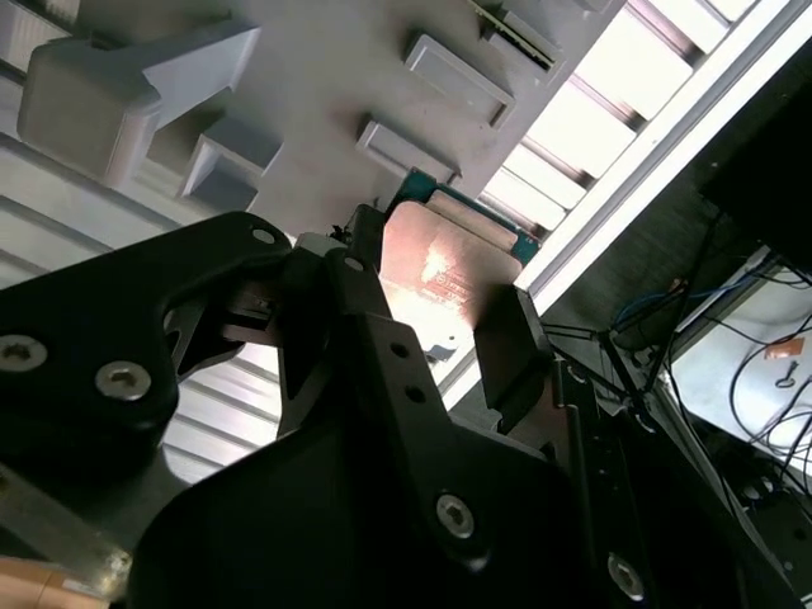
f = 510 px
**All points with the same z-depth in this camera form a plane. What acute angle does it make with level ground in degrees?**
36

